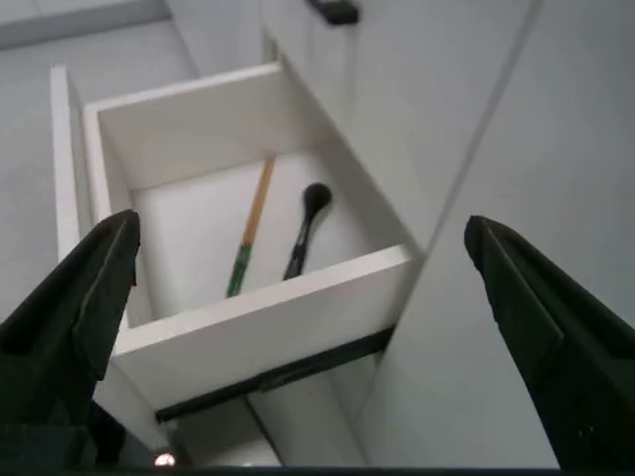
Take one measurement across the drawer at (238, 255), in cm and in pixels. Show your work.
True size ≈ 34.7 cm
Opposite edges: (184, 84), (275, 370)
Apparent size = √((275 - 184)² + (370 - 84)²) = 300 px
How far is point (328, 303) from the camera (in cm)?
37.7
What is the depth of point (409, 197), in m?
0.328
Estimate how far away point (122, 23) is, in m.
1.567
